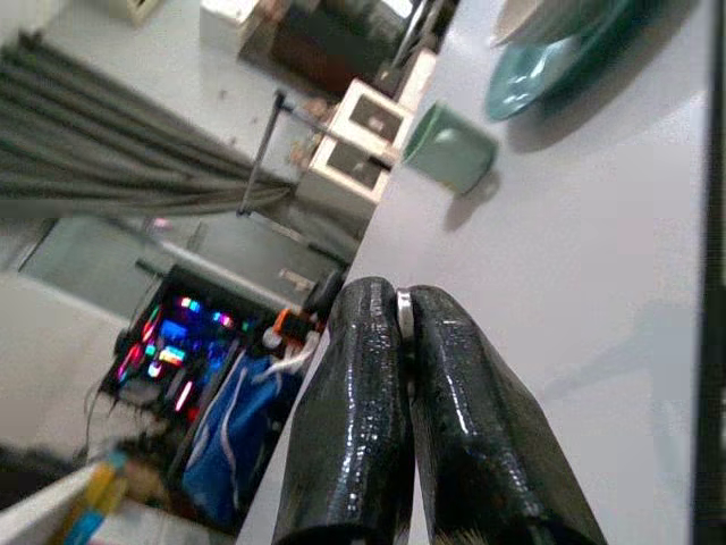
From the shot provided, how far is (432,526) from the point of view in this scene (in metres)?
0.065

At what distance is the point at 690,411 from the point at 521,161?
277mm

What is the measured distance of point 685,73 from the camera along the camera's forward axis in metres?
0.267

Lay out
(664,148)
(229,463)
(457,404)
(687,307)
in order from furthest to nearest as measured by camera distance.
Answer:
(229,463) → (664,148) → (687,307) → (457,404)

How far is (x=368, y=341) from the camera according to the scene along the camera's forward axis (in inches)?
2.78

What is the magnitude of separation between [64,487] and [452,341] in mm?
965

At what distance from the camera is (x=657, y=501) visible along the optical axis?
170 millimetres

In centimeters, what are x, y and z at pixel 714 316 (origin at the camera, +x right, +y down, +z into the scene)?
(14.6, 2.0, 19.0)

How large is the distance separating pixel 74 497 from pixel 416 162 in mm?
845

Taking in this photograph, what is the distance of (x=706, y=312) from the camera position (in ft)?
0.631

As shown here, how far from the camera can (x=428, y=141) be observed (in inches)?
18.13

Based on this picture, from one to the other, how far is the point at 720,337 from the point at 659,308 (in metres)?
0.029

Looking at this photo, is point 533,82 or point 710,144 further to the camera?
point 533,82

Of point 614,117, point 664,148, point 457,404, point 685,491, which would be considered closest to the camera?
point 457,404

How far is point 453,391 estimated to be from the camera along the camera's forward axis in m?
0.064

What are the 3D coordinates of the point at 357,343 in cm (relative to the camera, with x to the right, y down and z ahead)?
(-0.1, 1.1, 7.0)

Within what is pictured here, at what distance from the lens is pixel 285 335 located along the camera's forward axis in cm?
95.5

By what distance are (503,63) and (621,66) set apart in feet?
0.577

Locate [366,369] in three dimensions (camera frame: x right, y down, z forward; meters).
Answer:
(0.001, 0.014, 0.065)

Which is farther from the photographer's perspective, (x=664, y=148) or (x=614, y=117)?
(x=614, y=117)

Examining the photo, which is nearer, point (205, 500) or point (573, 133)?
point (573, 133)

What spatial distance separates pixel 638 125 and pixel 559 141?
0.080 m

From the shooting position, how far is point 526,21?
1.186 ft
